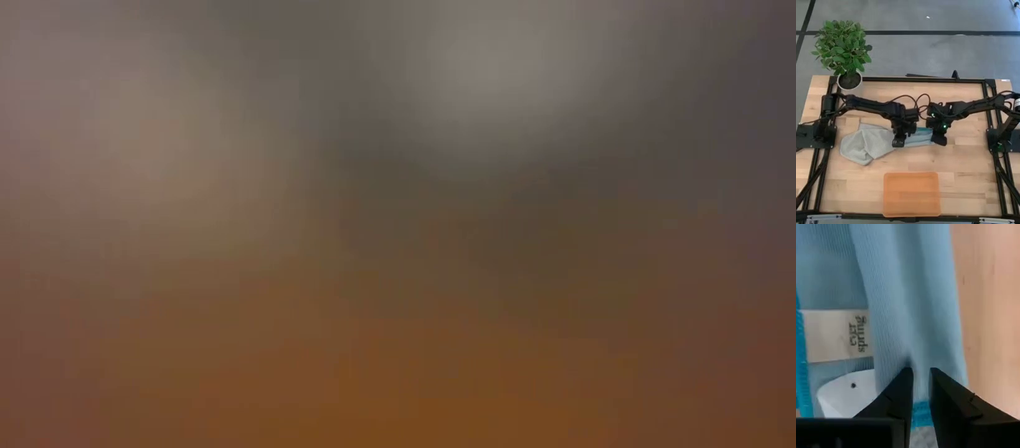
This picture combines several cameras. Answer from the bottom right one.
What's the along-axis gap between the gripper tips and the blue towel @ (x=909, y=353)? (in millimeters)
7 millimeters

